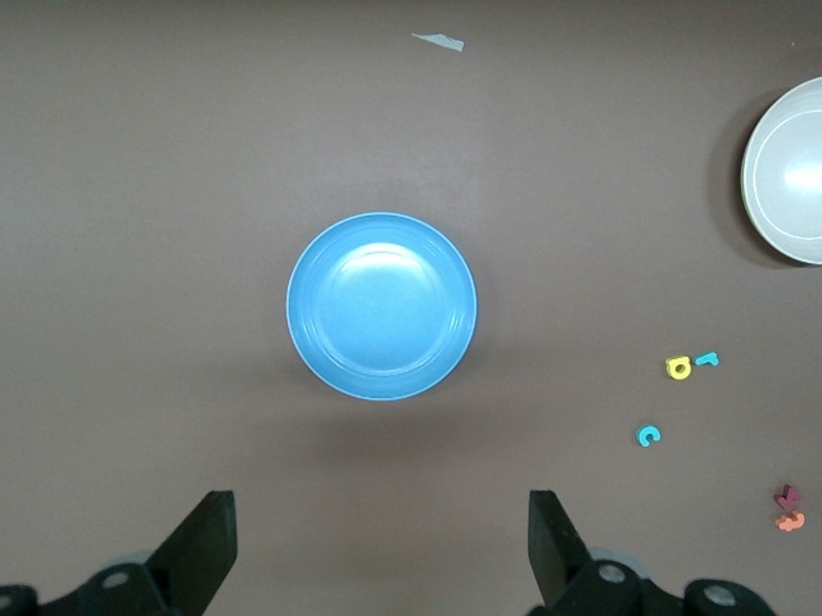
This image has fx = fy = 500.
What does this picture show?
A top-down view of a grey-brown surface with a blue plate, part of a white dish, a few small colourful pieces and two dark gripper fingers at the bottom edge.

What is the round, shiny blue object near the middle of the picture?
A plate

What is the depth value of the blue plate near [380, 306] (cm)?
53.7 centimeters

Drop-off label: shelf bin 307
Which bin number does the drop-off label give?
Bin 307

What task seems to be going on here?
A gripper seems to be getting ready to handle items on a tabletop.

